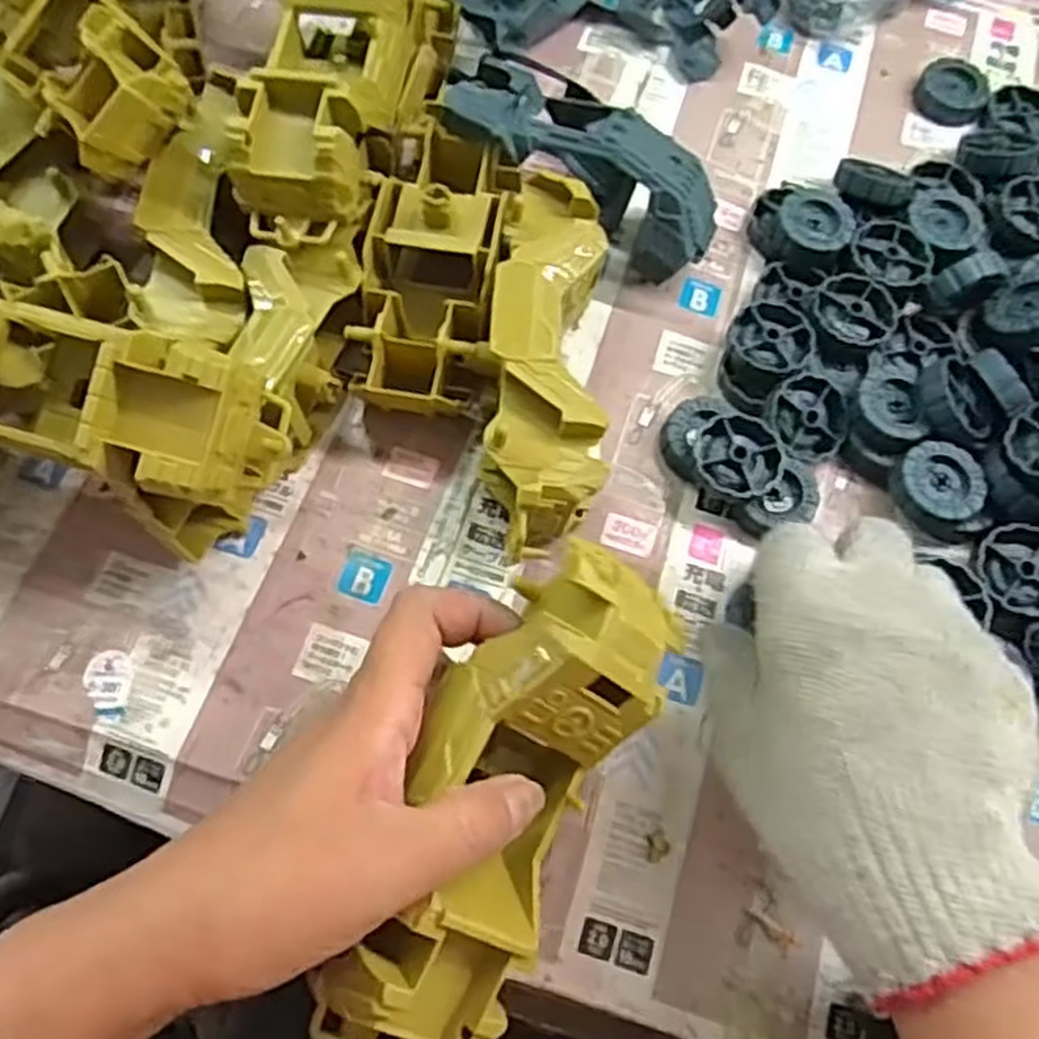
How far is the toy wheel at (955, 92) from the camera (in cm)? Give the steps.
Opposite edges: (910, 94), (990, 94)
Physical span ≈ 4.4 cm
Apparent span = 990 - 910 = 80 px
Focal length ≈ 890 px
Distance = focal length * physical span / apparent span = 890 * 4.4 / 80 = 49.0 cm
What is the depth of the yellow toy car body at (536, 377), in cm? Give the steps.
Opposite edges: (541, 171), (539, 553)
Physical span ≈ 16.9 cm
Apparent span = sqrt((541 - 539)^2 + (553 - 171)^2) = 382 px
Distance = focal length * physical span / apparent span = 890 * 16.9 / 382 = 39.4 cm
